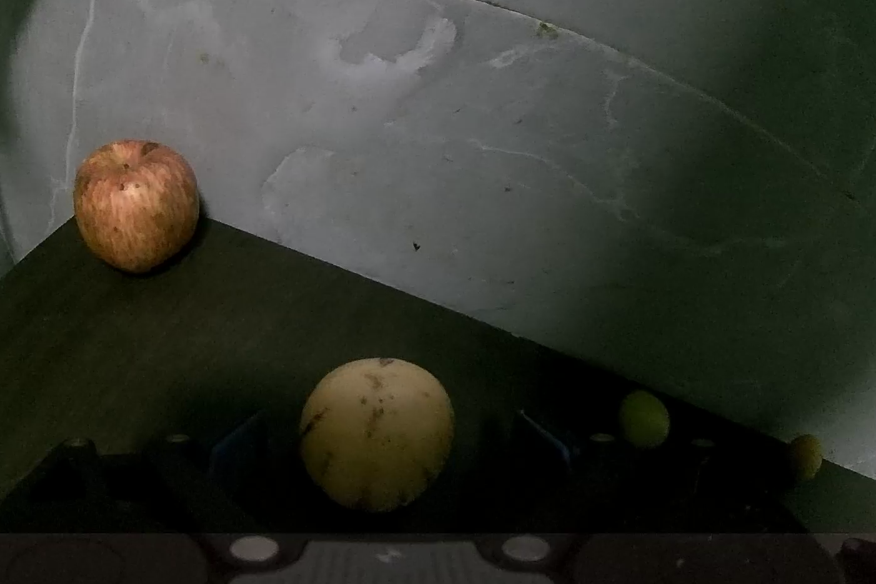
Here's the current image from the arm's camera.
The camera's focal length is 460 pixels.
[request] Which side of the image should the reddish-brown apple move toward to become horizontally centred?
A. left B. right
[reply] B
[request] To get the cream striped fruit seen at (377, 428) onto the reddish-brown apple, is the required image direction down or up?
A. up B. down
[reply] A
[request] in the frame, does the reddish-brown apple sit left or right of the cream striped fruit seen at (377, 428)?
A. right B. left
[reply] B
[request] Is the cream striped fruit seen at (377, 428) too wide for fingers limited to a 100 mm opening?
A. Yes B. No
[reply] B
